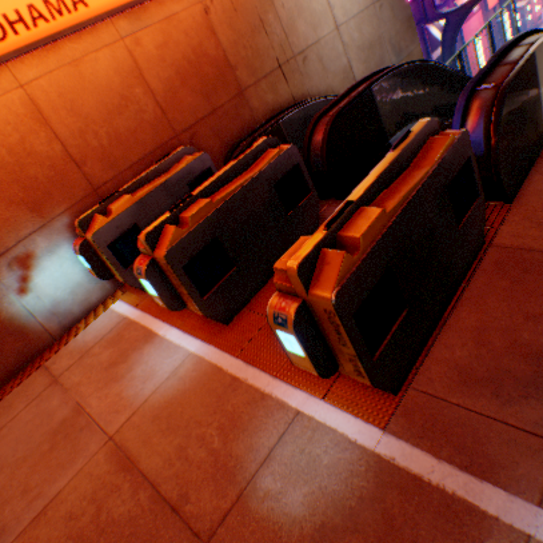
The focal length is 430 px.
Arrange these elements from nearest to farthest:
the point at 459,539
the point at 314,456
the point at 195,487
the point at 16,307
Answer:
the point at 459,539
the point at 314,456
the point at 195,487
the point at 16,307

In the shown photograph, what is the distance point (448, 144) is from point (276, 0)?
5.73 metres

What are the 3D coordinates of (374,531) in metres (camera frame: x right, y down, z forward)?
(0.56, 1.38, 2.49)

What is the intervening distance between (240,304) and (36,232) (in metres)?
2.83

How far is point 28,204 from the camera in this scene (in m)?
5.19

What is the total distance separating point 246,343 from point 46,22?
14.4 feet

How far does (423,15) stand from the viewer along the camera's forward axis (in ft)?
54.1

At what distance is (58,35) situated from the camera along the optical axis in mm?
4848

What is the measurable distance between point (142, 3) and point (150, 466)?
5.51 m

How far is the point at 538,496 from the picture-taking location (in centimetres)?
227

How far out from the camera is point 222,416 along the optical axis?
357 cm

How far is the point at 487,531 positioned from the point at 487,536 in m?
0.02

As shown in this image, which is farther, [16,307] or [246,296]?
[16,307]

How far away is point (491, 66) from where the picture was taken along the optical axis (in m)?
4.03

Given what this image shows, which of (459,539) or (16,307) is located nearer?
(459,539)

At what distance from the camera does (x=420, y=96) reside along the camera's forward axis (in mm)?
6225

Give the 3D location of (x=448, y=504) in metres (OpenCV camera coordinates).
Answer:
(0.94, 1.21, 2.42)

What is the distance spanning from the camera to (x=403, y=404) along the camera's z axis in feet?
9.69

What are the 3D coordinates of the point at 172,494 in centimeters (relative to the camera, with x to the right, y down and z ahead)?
(-69, 153, 324)

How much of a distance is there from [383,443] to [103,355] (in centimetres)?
339

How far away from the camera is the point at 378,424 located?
292cm

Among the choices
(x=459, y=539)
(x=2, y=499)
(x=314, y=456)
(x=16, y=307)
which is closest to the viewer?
(x=459, y=539)

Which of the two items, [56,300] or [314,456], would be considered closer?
[314,456]
